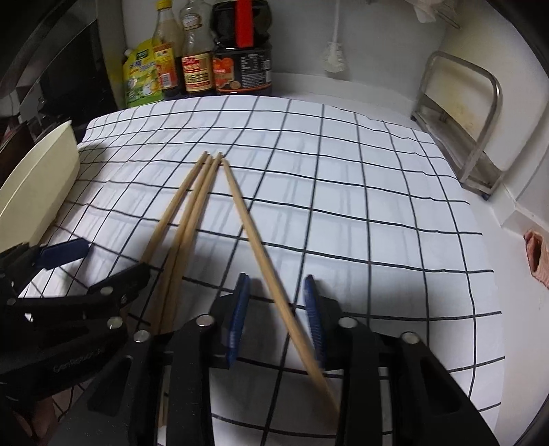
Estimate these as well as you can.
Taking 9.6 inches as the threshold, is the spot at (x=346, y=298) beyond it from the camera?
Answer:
nope
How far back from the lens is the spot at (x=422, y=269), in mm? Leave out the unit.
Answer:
130
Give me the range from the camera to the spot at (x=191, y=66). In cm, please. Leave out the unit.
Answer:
26.4
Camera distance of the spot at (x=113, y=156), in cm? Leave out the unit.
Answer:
22.6
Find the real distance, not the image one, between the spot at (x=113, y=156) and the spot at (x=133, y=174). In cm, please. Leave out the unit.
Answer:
9.2
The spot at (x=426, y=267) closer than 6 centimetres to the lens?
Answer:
nope
